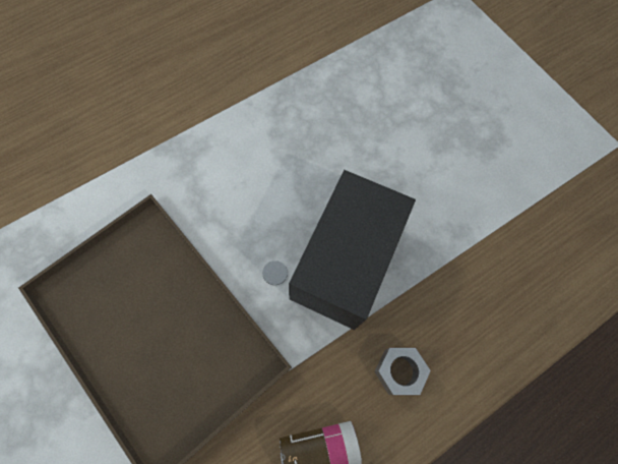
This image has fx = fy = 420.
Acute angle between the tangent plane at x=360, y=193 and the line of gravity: 90°
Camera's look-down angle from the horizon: 70°
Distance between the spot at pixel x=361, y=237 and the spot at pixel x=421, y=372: 12.8 centimeters
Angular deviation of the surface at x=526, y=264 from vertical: 90°
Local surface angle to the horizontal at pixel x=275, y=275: 0°
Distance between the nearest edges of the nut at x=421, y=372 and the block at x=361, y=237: 3.2 centimeters
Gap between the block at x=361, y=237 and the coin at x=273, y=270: 1.1 centimeters
